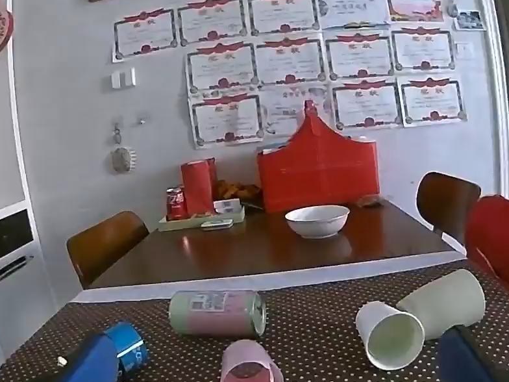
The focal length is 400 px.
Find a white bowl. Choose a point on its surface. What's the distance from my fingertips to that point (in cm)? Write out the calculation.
Where the fingertips would meet: pixel (280, 335), depth ≈ 12.9 cm
White bowl: pixel (316, 223), depth ≈ 100.4 cm
Forward = object depth − fingertip depth = 100.4 − 12.9 = 87.5 cm
Right of the fingertips ≈ 9.7 cm
Down from the fingertips ≈ -4.0 cm
Straight-line distance = √(forward² + right² + down²) = √(87.5² + 9.7² + (-4.0)²) = 88.1 cm
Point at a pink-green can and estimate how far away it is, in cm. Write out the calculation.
Position in the image: (237, 311)
Opposite edges: (217, 291), (217, 336)
Apparent size = 336 − 291 = 45 px
Physical size ≈ 6.6 cm
Distance = focal length × physical size / apparent size = 400 × 6.6 / 45 = 58.7 cm
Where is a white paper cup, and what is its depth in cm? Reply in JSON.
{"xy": [392, 334], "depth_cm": 45.9}
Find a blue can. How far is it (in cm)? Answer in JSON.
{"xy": [132, 352], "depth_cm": 48.3}
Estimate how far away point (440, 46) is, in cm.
139.0
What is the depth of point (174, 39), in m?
1.453
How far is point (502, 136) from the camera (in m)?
1.459
